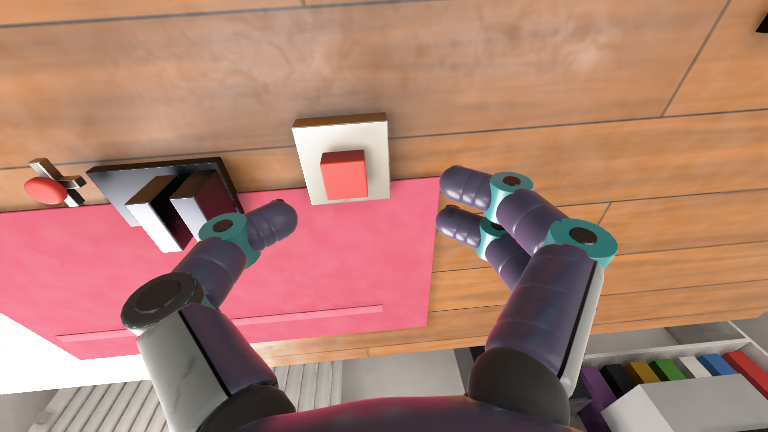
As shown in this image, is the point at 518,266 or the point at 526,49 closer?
the point at 518,266

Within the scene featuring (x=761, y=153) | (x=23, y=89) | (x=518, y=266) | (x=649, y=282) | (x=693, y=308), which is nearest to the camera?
(x=518, y=266)

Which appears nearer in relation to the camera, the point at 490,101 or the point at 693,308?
the point at 490,101

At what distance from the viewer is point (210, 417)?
50 millimetres

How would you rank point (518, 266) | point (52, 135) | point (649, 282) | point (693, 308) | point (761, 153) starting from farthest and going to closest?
point (693, 308), point (649, 282), point (761, 153), point (52, 135), point (518, 266)

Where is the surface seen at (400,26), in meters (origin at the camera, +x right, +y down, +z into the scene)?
(0.017, -0.195, 0.280)

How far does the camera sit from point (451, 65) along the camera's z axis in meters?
0.306

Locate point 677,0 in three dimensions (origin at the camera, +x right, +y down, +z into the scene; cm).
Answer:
(30.6, -22.5, 28.4)

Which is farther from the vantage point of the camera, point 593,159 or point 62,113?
point 593,159

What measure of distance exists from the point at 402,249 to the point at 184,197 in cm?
31.7

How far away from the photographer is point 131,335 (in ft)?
1.875

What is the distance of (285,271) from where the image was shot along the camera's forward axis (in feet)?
1.603

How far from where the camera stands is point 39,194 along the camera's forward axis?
0.298 meters

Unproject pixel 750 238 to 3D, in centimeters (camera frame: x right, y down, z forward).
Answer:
(73.0, 4.5, 54.3)

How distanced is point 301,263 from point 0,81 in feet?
1.281

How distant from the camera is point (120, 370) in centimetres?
68.0

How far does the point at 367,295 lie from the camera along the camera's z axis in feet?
1.811

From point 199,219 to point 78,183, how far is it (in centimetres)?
14.3

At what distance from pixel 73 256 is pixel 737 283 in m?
1.348

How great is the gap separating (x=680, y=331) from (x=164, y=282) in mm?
2852

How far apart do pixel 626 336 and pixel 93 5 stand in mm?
2812

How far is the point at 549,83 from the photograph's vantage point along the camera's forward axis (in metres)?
0.327

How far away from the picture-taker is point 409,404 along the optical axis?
0.043m
